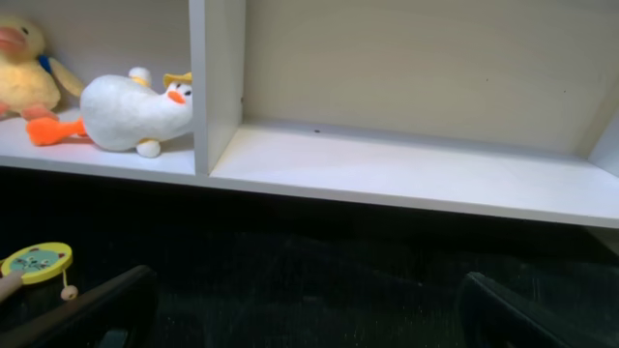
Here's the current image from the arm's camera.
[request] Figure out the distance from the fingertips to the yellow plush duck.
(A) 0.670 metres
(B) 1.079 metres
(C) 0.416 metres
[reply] C
